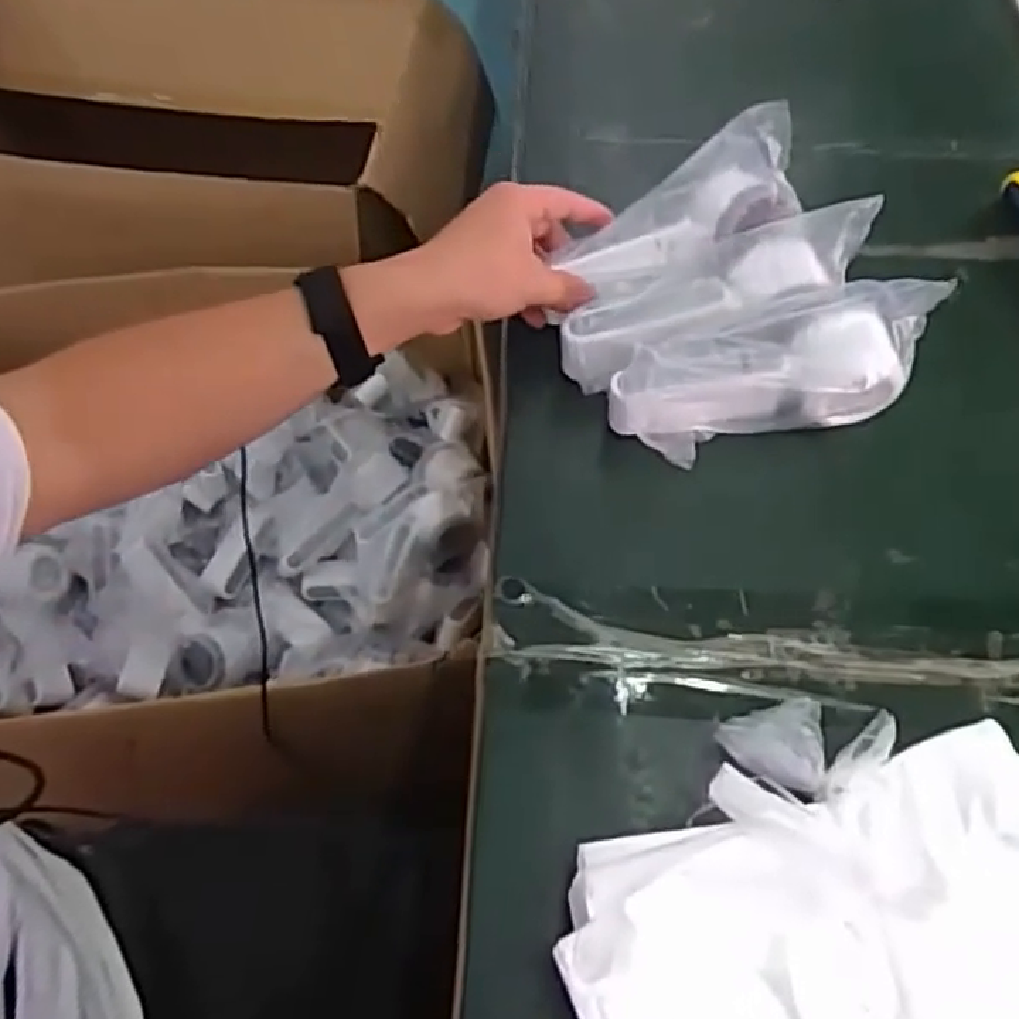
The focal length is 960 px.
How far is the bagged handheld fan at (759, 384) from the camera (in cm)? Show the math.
Endpoints: (608, 385), (954, 292)
True size ~ 21.0 cm
Apparent size = sqrt((954 - 608)**2 + (385 - 292)**2) = 358 px
Distance from the camera = focal length * true size / apparent size = 960 * 21.0 / 358 = 56.3 cm
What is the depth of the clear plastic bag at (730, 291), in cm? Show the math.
Endpoints: (561, 356), (882, 208)
True size ~ 20.8 cm
Apparent size = sqrt((882 - 561)**2 + (356 - 208)**2) = 353 px
Distance from the camera = focal length * true size / apparent size = 960 * 20.8 / 353 = 56.6 cm
